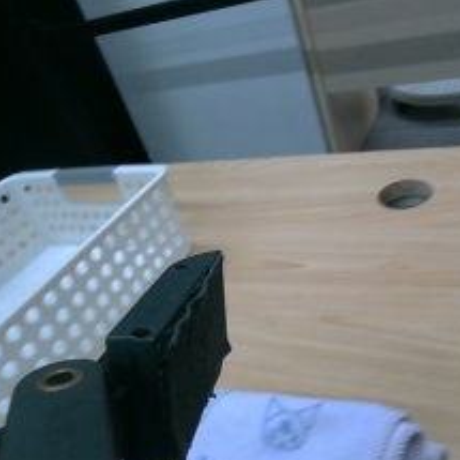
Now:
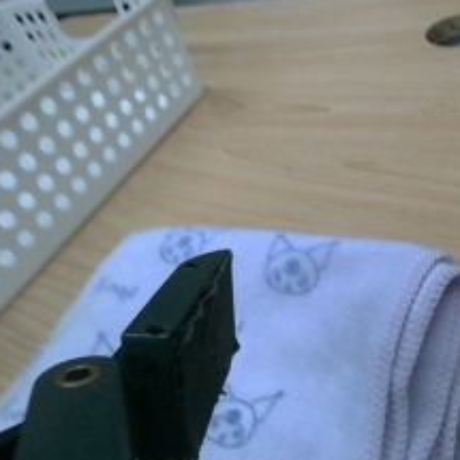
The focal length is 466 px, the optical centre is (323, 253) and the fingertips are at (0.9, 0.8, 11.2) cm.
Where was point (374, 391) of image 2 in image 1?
out of view
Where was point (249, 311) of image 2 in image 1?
out of view
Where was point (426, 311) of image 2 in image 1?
out of view
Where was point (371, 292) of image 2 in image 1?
[350, 448]
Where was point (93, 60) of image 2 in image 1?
[103, 238]
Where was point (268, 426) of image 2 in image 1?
out of view
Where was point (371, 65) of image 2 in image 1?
[334, 225]
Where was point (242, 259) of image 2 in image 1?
[244, 422]
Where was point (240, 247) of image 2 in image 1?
[240, 410]
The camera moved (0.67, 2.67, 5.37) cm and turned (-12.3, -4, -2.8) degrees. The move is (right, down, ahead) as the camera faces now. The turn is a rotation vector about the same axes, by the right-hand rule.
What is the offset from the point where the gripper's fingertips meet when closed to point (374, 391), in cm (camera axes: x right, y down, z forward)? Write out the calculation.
Match in image 1: out of view, so can't triangulate
Estimated depth: about 14.0 cm
Right of the camera = (x - centre x) * depth / focal length = (374 - 323) * 14.0 / 466 = 1.5 cm
Down from the camera = (y - centre y) * depth / focal length = (391 - 253) * 14.0 / 466 = 4.1 cm
Offset = (right, down, depth) - fingertips = (1.5, 4.1, 14.0) - (0.9, 0.8, 11.2) = (0.6, 3.3, 2.8) cm
Between the fingers? no
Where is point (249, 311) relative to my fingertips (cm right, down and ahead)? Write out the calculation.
Match in image 1: out of view, so can't triangulate
Estimated depth: about 17.6 cm
Right of the camera = (x - centre x) * depth / focal length = (249 - 323) * 17.6 / 466 = -2.8 cm
Down from the camera = (y - centre y) * depth / focal length = (311 - 253) * 17.6 / 466 = 2.2 cm
Offset = (right, down, depth) - fingertips = (-2.8, 2.2, 17.6) - (0.9, 0.8, 11.2) = (-3.7, 1.4, 6.4) cm
Between the fingers? no
